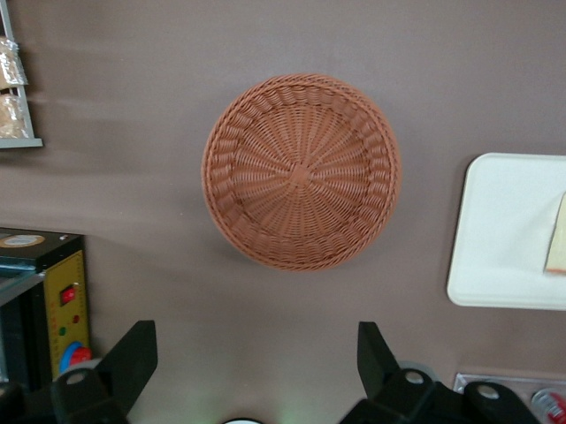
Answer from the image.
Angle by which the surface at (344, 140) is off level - 2°
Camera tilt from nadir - 13°
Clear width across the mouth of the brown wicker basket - 27.3 cm
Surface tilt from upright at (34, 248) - 2°
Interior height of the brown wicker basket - 4.9 cm
